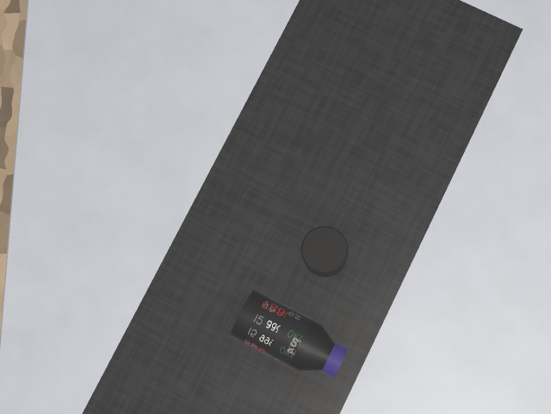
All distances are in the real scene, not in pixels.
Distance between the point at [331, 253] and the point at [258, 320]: 3.6 inches
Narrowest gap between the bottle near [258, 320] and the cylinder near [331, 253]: 1.6 inches
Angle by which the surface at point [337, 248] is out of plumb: 90°
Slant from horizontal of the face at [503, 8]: 0°
